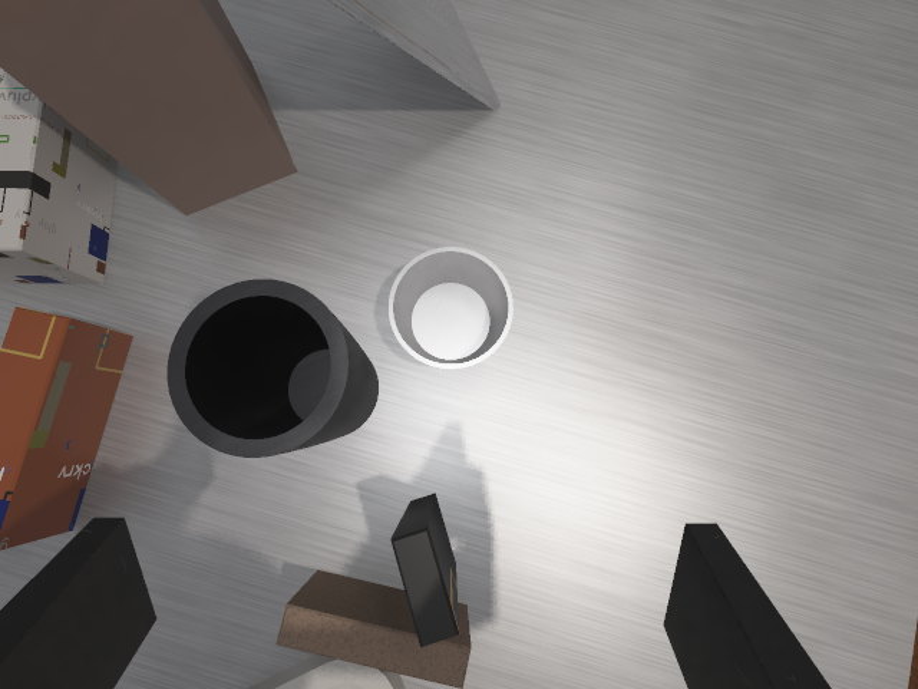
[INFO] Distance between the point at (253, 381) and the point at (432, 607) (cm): 10.0
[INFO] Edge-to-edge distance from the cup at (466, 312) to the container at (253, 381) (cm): 1.3
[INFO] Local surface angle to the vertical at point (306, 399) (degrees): 90
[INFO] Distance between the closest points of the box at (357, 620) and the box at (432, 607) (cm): 0.9
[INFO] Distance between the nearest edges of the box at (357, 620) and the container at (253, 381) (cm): 5.1
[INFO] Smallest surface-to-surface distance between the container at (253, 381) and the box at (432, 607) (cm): 3.5
